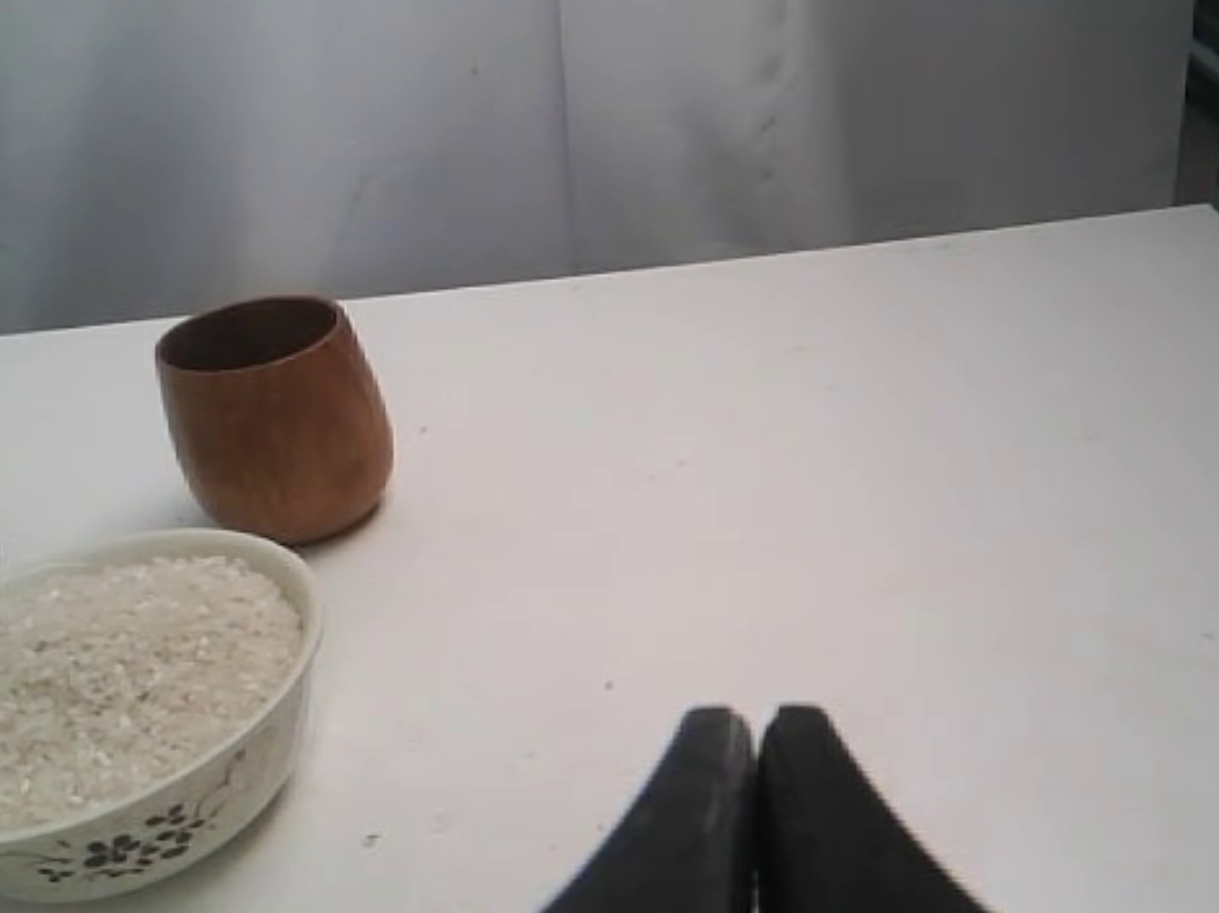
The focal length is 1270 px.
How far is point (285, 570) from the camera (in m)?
0.366
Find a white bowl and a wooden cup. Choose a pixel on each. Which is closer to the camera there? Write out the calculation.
White bowl: pixel (221, 774), depth ~ 31.3 cm
Wooden cup: pixel (275, 420), depth ~ 43.2 cm
Depths: 31.3 < 43.2
Closer to the camera: white bowl
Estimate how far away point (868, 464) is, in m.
0.492
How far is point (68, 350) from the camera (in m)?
0.633
